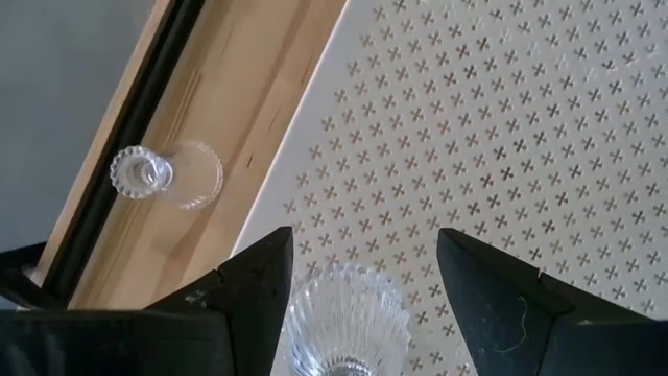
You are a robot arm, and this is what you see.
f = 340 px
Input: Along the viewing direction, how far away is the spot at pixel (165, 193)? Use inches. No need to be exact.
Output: 13 inches.
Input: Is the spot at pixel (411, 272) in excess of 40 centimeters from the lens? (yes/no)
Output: No.
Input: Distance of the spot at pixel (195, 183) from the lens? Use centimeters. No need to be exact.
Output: Roughly 33 centimeters from the viewpoint.
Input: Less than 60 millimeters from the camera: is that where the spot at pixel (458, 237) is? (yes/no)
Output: No.
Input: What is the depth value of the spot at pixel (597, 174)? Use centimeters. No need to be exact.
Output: The camera is 18 centimeters from the spot at pixel (597, 174).
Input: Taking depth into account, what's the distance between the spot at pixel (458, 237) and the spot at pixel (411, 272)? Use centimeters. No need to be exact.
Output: approx 9 centimeters
